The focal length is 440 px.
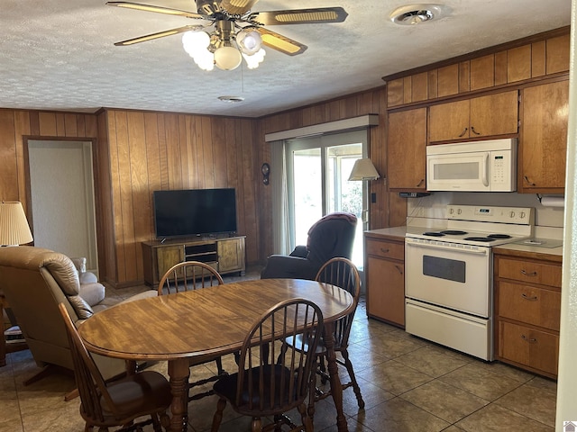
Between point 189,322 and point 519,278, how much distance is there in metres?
2.32

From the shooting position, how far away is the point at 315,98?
543 centimetres

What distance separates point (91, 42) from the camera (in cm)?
304

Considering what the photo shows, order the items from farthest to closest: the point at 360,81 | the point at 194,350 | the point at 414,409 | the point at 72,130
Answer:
the point at 72,130
the point at 360,81
the point at 414,409
the point at 194,350

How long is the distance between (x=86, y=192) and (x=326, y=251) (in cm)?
458

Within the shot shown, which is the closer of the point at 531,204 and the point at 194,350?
the point at 194,350

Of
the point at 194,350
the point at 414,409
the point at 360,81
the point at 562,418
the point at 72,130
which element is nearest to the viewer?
the point at 562,418

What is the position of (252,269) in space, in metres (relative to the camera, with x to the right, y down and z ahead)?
(-0.56, 0.84, 6.84)

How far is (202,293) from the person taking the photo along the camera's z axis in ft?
9.07

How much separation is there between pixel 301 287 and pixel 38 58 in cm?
271

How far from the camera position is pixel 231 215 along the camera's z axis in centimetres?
650

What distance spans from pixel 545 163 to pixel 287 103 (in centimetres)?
342

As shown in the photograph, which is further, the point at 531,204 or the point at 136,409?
the point at 531,204

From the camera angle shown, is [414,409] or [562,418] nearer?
[562,418]

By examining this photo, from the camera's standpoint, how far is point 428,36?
308 cm

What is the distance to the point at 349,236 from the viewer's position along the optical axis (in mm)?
4062

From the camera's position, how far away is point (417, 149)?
403 cm

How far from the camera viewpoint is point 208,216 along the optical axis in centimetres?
630

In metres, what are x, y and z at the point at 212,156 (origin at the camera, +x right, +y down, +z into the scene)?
(-1.14, -0.90, 6.54)

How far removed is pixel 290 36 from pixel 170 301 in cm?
193

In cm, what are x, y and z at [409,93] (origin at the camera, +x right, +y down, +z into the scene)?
(113, -114, 404)

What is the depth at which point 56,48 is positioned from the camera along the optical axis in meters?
3.15

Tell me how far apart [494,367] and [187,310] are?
2.32 m
